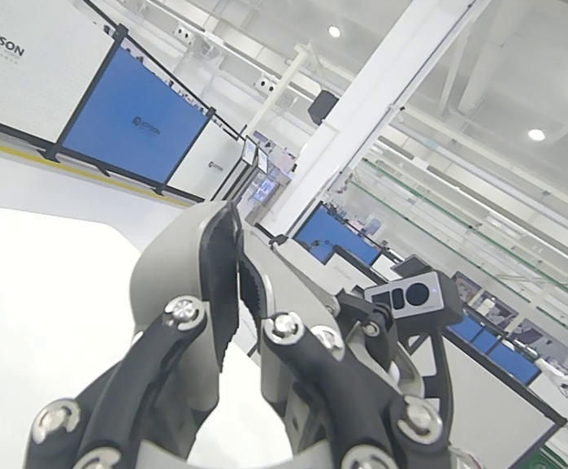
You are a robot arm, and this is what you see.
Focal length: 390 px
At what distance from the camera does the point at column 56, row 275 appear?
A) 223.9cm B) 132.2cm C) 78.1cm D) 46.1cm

D)

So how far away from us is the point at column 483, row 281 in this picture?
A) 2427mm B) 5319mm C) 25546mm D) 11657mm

B)

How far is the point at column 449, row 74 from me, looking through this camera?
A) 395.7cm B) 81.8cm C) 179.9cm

A)

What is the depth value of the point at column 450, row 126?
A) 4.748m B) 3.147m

A)

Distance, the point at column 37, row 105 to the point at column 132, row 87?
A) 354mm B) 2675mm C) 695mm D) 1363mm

C)

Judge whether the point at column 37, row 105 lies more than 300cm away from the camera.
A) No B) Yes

A)

